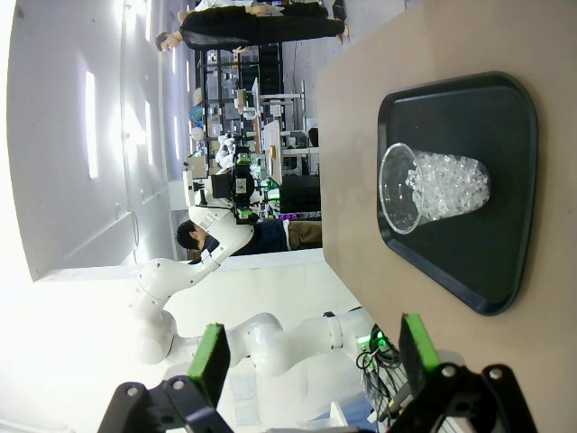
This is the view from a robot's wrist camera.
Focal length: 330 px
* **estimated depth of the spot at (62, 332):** 1116 millimeters.
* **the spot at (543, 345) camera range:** 250 millimeters.
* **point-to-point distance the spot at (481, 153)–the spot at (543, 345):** 237 millimeters.
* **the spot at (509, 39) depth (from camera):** 242 millimeters.
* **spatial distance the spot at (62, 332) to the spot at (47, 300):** 147 millimeters.
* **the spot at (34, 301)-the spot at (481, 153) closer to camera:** The spot at (481, 153).
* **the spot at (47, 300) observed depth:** 1102 millimeters.
